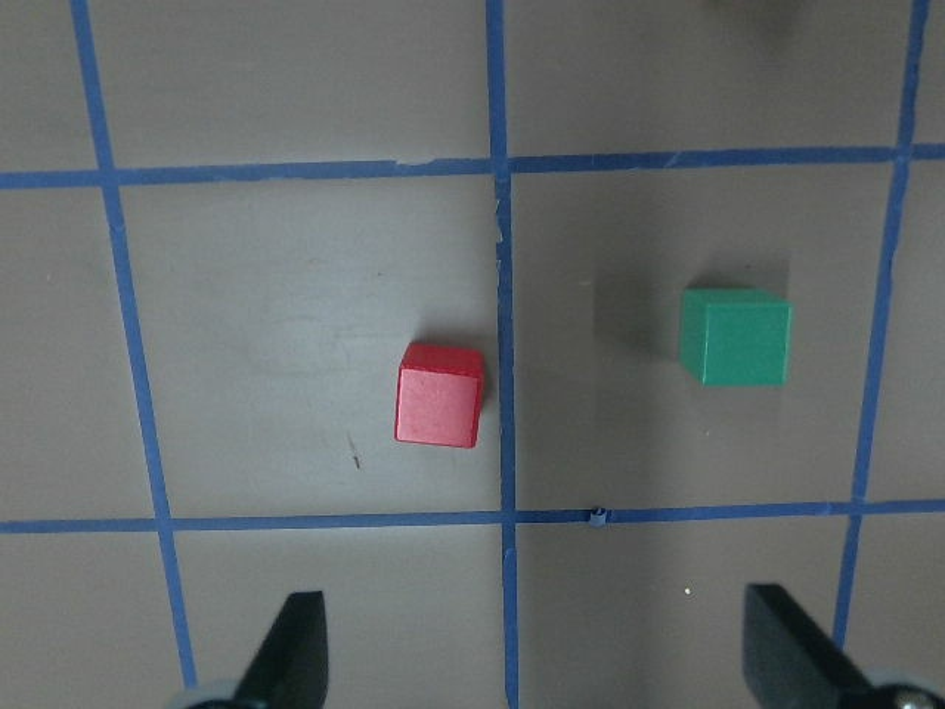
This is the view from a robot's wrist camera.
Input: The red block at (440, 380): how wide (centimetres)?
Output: 4.9 centimetres.
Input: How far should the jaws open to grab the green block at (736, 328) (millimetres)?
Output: 62 millimetres.
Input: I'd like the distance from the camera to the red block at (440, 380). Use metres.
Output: 0.398 metres.
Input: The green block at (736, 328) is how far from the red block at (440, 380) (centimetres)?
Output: 17.0 centimetres.
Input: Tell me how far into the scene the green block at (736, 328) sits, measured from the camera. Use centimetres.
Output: 38.6 centimetres.
